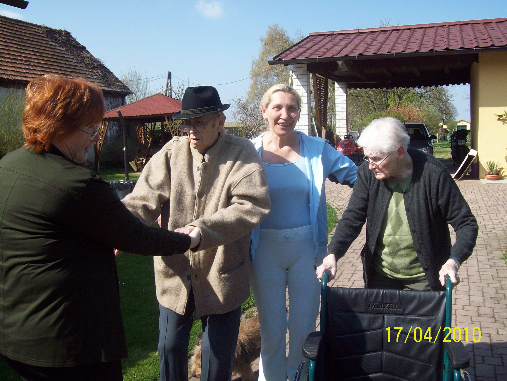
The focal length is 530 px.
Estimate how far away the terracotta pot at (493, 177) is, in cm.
1268.5
